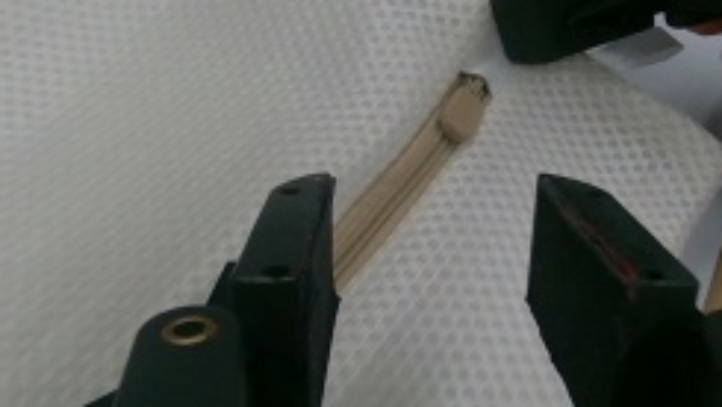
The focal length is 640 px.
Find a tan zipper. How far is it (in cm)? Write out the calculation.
Location: (396, 184)
Opposite edges: (386, 165), (423, 195)
Size in the image = √((423 - 386)² + (195 - 165)²) = 48 px
True size ≈ 1.3 cm
Distance = focal length · true size / size in the image = 640 · 1.3 / 48 = 17.3 cm
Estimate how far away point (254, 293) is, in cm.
7.4
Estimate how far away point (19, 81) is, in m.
0.18
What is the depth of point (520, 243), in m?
0.17
